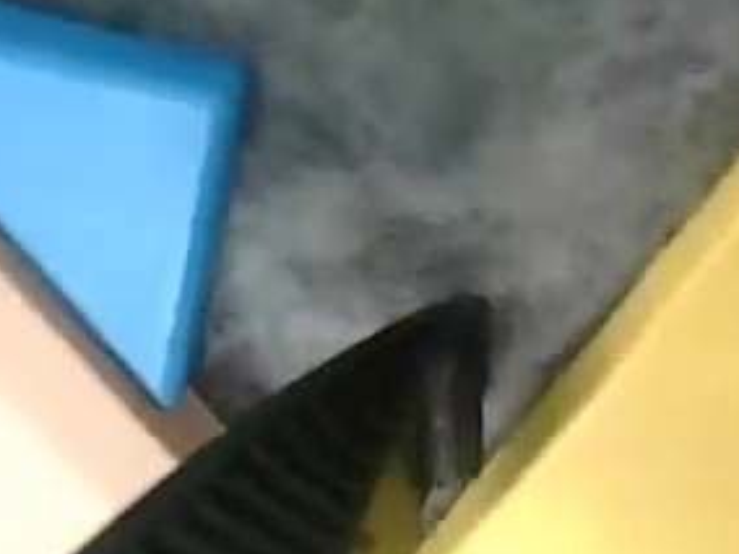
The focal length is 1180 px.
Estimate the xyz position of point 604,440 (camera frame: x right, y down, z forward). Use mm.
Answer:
(24, 17, 124)

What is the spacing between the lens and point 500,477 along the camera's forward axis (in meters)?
0.132

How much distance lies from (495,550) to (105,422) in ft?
0.145

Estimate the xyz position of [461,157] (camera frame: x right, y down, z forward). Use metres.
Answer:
(0.009, -0.011, 0.113)

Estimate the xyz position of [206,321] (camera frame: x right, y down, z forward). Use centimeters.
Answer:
(-1.7, 0.4, 12.7)

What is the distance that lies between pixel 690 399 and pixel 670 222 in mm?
19

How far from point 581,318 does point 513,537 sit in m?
0.027

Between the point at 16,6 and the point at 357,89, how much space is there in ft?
0.105

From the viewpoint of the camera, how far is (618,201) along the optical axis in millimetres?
112

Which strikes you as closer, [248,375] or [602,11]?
[602,11]

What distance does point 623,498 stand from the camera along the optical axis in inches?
5.03

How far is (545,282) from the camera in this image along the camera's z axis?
0.392 feet

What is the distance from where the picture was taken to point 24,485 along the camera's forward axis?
136 mm

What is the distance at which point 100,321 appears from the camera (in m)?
0.120

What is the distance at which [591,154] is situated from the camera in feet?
0.361

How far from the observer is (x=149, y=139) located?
0.108 m

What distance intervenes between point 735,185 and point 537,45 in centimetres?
2.3

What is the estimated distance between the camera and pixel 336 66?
0.110 m
